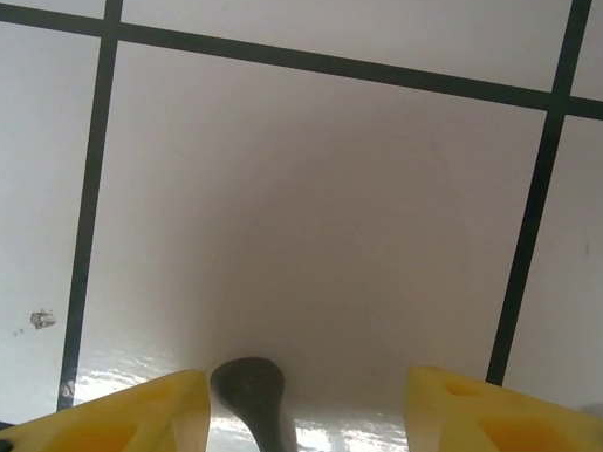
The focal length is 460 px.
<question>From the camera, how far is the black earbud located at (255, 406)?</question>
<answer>Approx. 4 inches</answer>
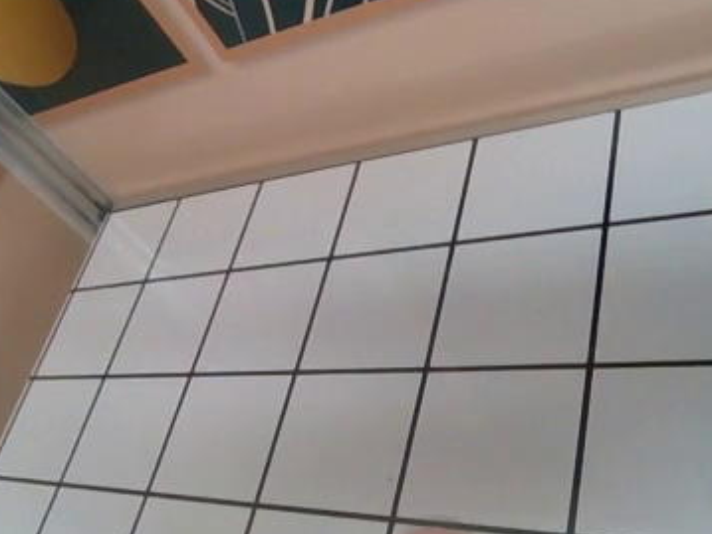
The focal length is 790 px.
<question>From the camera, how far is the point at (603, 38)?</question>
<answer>Approx. 22 inches</answer>
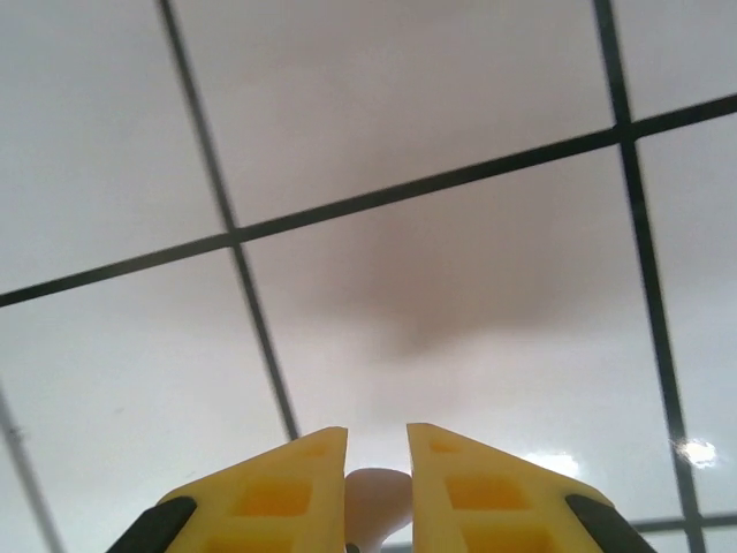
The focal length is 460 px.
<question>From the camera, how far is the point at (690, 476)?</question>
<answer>Approx. 5 inches</answer>
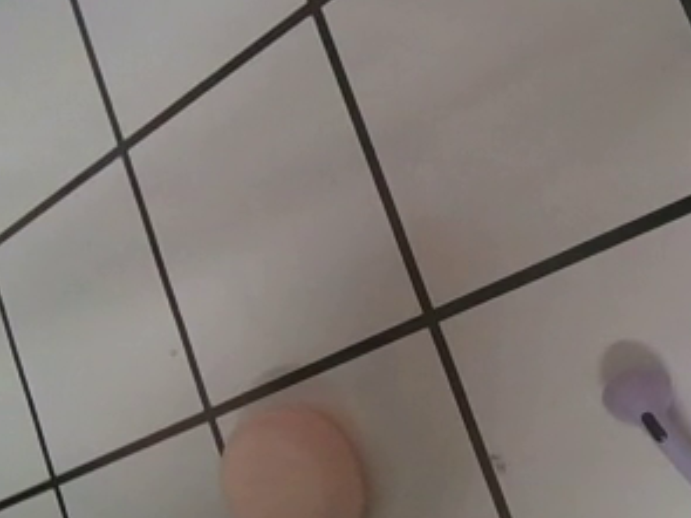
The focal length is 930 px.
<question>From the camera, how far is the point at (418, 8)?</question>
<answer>Approx. 10 inches</answer>
